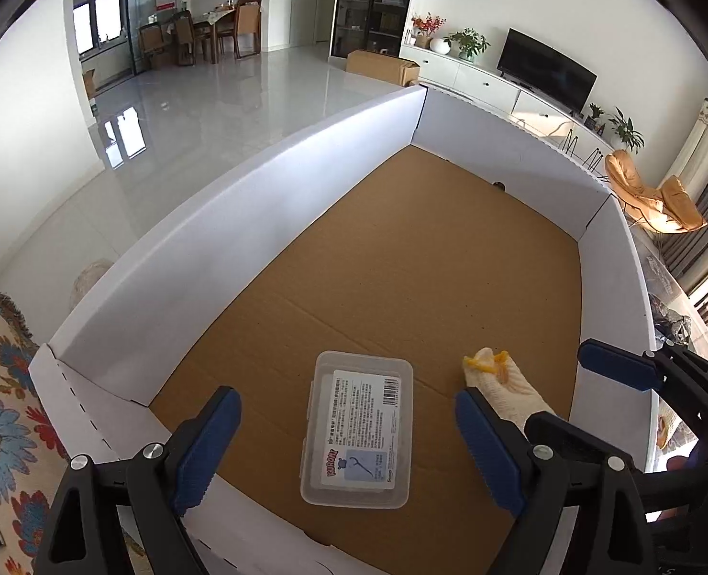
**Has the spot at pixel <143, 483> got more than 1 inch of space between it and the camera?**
yes

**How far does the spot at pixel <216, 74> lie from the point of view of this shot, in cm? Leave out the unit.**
218.8

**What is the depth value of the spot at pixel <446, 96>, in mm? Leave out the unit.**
310

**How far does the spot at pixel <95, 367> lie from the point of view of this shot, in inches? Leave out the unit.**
4.2

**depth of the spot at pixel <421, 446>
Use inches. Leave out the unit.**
6.5

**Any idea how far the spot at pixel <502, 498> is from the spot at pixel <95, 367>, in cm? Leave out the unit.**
18.5

